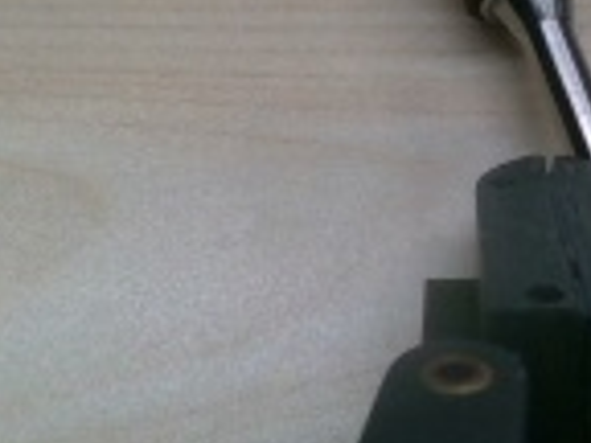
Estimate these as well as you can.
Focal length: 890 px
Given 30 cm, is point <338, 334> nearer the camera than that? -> Yes.
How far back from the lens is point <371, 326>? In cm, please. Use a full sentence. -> In camera coordinates, point <371, 326> has a depth of 11 cm.
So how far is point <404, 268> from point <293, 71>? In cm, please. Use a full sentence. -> The real-world distance between point <404, 268> and point <293, 71> is approximately 3 cm.
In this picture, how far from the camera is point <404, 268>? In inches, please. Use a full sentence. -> The camera is separated from point <404, 268> by 4 in.
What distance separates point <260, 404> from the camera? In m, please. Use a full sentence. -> Relative to the camera, point <260, 404> sits at a depth of 0.11 m.
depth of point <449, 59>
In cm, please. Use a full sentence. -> The distance from the camera to point <449, 59> is 12 cm.
